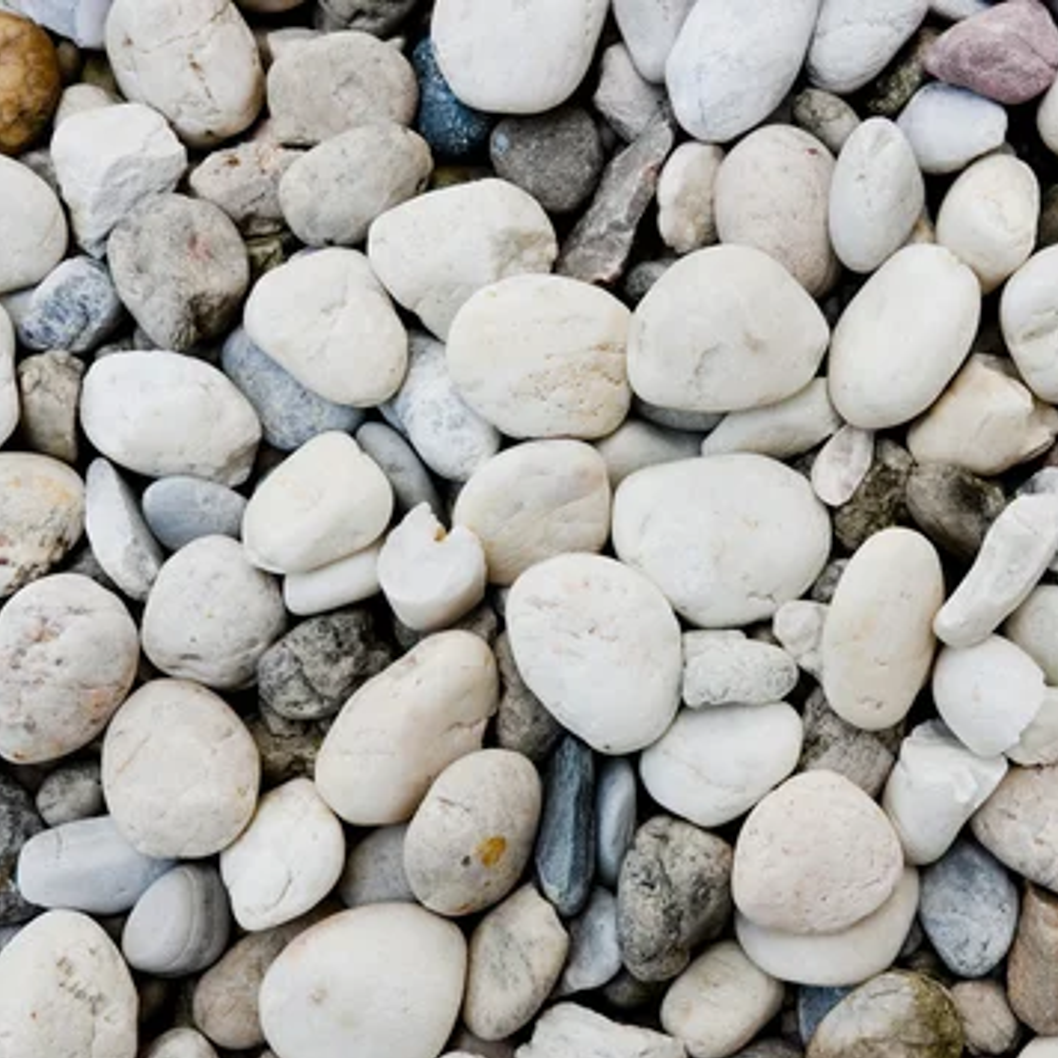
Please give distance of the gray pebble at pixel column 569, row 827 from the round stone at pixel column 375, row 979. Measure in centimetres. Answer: 4.4 centimeters
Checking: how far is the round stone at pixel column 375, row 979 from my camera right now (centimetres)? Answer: 39.9 centimeters
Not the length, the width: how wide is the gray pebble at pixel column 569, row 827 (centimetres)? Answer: 1.0 centimeters
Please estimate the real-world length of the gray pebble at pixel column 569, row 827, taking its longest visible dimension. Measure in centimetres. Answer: 3.3 centimeters
